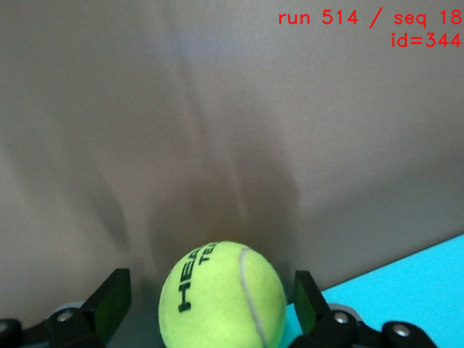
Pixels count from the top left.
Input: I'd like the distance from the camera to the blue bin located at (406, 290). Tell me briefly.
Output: 6.5 inches from the camera.
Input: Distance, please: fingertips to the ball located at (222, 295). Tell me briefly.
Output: approx 1.6 inches
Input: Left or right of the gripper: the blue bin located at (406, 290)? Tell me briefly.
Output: Right, I think.
